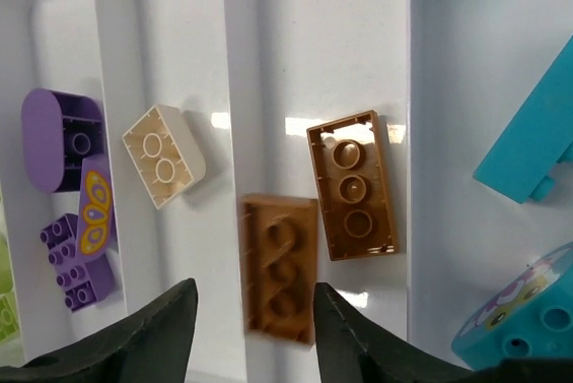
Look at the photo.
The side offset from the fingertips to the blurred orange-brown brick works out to 1.1 centimeters right.
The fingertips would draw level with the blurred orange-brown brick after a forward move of 2.4 centimeters.
